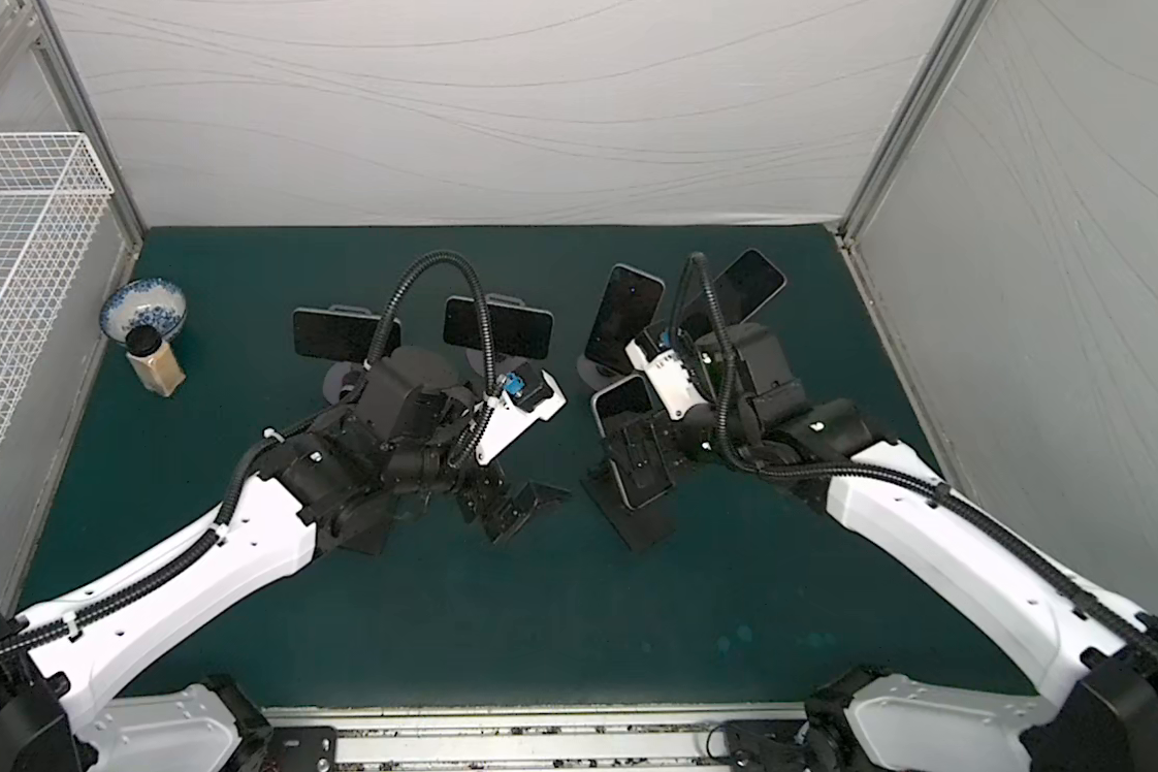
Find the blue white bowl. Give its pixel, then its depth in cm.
(157, 302), 111.0 cm
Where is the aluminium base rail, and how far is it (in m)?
(277, 761), 0.750 m
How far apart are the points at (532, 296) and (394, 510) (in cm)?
32.4
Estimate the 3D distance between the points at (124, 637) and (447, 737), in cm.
46.2
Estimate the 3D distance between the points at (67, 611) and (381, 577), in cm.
50.7
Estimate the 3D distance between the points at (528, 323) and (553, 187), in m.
0.309
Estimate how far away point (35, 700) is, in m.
0.399
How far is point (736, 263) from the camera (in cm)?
101.9
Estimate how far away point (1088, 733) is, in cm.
41.7
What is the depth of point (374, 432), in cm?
58.6
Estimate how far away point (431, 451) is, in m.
0.636
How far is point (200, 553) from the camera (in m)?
0.487
